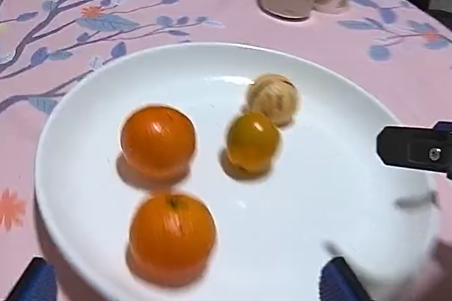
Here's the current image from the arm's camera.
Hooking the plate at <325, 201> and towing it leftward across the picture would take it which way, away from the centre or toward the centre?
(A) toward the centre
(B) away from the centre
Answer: (A) toward the centre
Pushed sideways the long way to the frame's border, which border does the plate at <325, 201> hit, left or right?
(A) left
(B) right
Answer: (A) left
